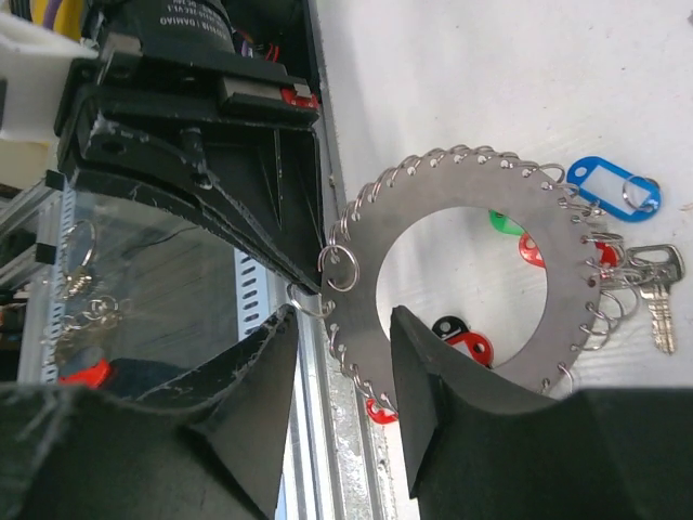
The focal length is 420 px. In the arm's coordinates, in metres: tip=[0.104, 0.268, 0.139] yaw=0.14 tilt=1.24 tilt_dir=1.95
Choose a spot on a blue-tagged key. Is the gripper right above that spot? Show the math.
Blue-tagged key: pixel (604, 183)
Where the gripper would land: (464, 340)
Offset right in the picture ≈ 0.083 m
Offset up in the picture ≈ 0.078 m
Picture right, in the arm's axes = (cos(yaw), sin(yaw)) = (cos(0.14), sin(0.14)) = (0.990, 0.140)
Picture up, in the arm's axes = (-sin(yaw), cos(yaw)) = (-0.140, 0.990)
Move = offset right * picture right + offset up * picture up = 0.083 * (0.990, 0.140) + 0.078 * (-0.140, 0.990) = (0.071, 0.089) m
New position = tip + move = (0.104, 0.268) + (0.071, 0.089) = (0.175, 0.357) m
Distance to move = sqrt(0.071^2 + 0.089^2) = 0.114 m
Lined up (within 0.02 m)? 0.114 >= 0.02, so no
